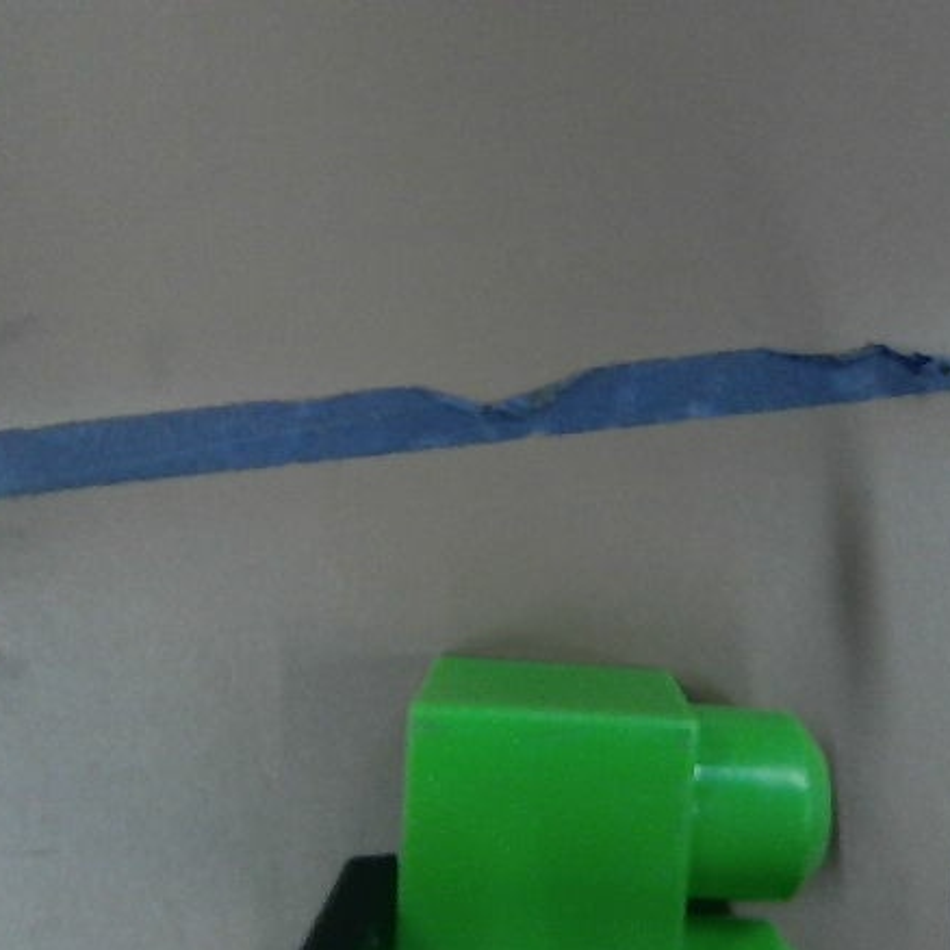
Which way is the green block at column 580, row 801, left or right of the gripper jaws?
Left.
